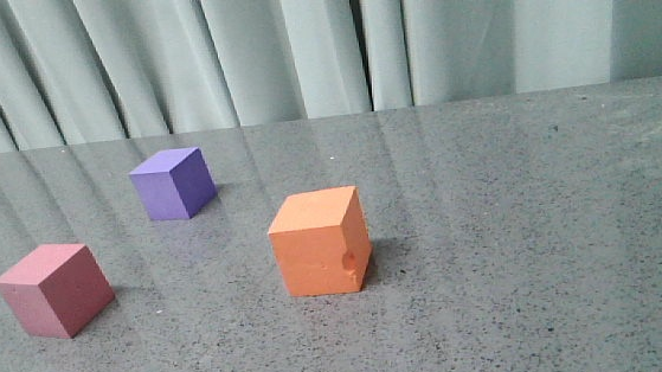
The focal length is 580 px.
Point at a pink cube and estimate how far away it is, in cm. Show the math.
Position in the image: (56, 289)
Edges: (18, 319), (95, 262)
Apparent size = √((95 - 18)² + (319 - 262)²) = 96 px
Actual size ≈ 8.1 cm
Distance = focal length · actual size / apparent size = 580 · 8.1 / 96 = 48.9 cm
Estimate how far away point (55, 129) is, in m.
1.06
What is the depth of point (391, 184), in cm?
58.4
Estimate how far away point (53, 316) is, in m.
0.49
